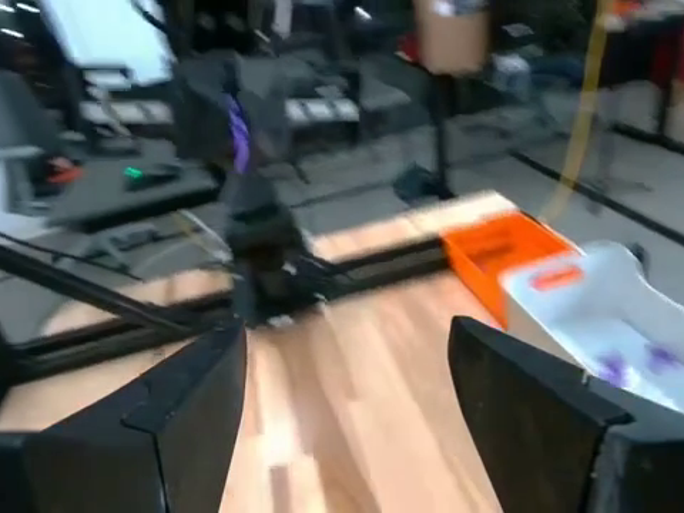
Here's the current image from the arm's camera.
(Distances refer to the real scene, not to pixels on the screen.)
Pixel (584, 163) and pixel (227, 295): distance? 277.4 centimetres or so.
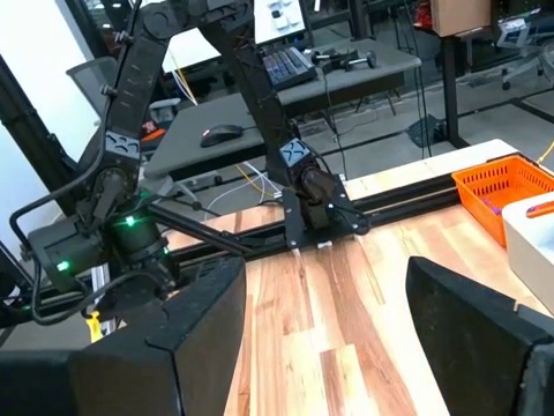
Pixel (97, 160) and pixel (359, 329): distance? 37.1 centimetres or so.
